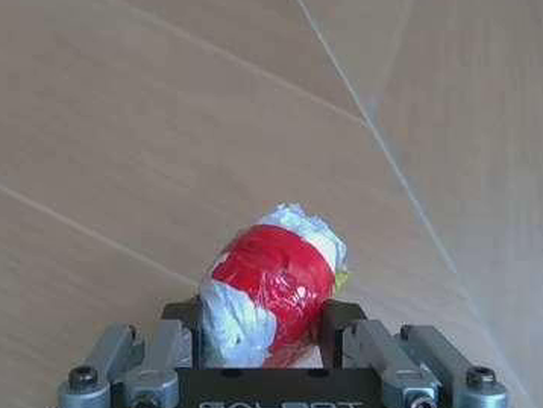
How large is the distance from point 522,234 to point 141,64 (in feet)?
0.80

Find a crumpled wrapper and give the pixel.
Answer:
(269, 282)

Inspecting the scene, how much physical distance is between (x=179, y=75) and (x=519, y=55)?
25.9cm

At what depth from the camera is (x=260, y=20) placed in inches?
14.94

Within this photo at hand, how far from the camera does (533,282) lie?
34.6cm

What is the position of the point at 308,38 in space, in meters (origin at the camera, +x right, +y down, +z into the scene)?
(0.024, -0.108, 0.385)

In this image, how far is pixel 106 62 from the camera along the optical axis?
0.33 metres

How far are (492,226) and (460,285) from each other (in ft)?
0.16

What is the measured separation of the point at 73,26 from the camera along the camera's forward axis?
1.088 feet

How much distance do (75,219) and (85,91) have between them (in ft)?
0.25

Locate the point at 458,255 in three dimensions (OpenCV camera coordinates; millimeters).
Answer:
(104, 28, 339)

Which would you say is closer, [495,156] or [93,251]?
[93,251]

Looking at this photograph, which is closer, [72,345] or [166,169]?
[72,345]

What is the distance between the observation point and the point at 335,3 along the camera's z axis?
0.41 m

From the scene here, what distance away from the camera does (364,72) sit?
386 mm

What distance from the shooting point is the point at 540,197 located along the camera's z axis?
1.246ft

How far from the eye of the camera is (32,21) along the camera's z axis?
0.32 metres

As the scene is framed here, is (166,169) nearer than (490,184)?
Yes
